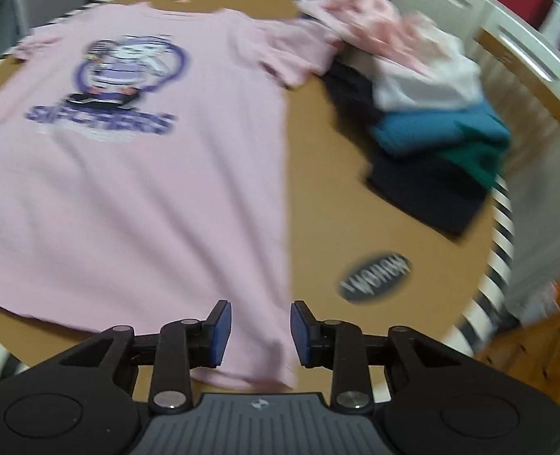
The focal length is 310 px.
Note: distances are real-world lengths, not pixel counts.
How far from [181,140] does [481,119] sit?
35.0 cm

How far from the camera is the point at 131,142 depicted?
0.923 feet

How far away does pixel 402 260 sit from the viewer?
0.885ft

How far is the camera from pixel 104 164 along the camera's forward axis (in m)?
0.255

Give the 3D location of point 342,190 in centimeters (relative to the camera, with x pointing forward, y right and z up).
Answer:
(30.1, 6.2, 3.7)

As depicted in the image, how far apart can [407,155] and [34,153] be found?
407mm

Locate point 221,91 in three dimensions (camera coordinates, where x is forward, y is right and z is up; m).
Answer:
(0.359, -0.071, 0.172)

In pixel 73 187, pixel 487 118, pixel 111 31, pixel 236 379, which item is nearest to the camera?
pixel 236 379

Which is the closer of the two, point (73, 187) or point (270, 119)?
point (73, 187)

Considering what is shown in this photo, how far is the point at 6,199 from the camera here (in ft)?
0.679

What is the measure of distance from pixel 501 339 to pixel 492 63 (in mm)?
932

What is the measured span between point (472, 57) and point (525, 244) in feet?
2.438

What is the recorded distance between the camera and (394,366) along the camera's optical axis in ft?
0.251

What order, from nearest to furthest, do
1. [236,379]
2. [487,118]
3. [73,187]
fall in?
[236,379]
[73,187]
[487,118]

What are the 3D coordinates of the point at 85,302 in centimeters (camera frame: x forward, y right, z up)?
(18.5, -13.9, -5.4)

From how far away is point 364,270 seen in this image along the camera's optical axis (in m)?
0.256

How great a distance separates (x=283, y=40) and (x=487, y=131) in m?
0.329

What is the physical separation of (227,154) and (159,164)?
2.75 inches

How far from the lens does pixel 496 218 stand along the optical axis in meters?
0.339

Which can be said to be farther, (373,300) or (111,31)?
(111,31)

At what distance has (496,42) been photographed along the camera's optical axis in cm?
70.1

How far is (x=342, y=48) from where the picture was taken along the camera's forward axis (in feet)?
1.298
